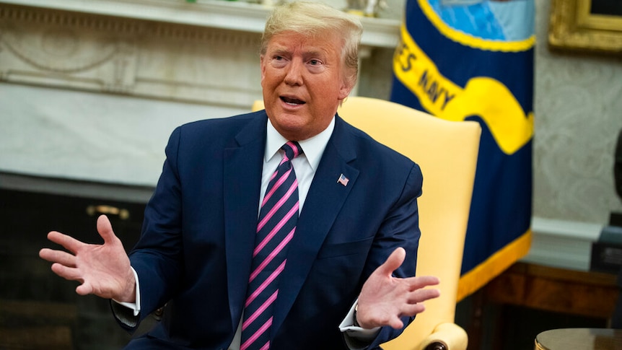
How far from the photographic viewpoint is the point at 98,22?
4.42m

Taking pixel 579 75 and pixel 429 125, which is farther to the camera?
pixel 579 75

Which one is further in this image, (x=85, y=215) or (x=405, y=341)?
(x=85, y=215)

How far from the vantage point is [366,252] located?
1.91 metres

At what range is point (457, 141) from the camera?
2.40 m

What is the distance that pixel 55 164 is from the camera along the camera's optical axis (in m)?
4.50

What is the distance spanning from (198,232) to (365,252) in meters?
0.40

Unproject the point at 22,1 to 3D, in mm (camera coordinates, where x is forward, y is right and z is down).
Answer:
(4234, -1545, -930)

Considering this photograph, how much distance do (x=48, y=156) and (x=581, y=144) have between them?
9.64 ft

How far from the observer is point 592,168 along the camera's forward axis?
4.19 m

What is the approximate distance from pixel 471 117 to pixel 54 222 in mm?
2268

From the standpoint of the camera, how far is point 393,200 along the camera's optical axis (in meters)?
1.96

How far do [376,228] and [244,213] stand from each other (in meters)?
0.32

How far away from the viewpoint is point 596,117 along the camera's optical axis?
416cm

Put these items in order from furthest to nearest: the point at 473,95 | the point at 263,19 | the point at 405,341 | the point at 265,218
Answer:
the point at 263,19, the point at 473,95, the point at 405,341, the point at 265,218

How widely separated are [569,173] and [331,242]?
8.81 feet

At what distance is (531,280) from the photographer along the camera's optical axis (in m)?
3.80

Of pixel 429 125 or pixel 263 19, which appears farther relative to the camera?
pixel 263 19

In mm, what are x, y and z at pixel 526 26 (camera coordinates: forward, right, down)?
(3578, 973, -672)

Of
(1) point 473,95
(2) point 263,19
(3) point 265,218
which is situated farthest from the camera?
(2) point 263,19

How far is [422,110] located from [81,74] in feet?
6.55

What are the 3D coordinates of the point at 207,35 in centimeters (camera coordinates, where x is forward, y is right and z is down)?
(442, -58, -78)

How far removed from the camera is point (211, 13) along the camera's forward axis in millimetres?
4250
